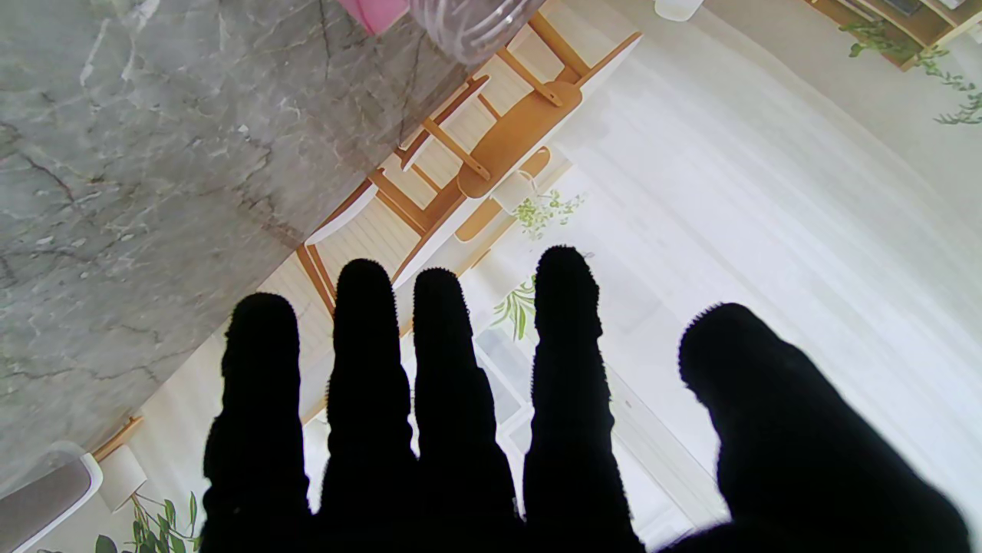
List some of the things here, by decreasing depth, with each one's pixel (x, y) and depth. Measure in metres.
white pot: [123, 475], 0.571 m
wooden chair: [378, 221], 0.547 m
wooden chair: [432, 129], 0.529 m
wooden chair: [520, 131], 0.499 m
white pot: [520, 185], 0.493 m
green potted plant: [535, 214], 0.485 m
green potted plant: [518, 307], 0.485 m
green potted plant: [871, 35], 0.419 m
wooden shelf: [926, 27], 0.408 m

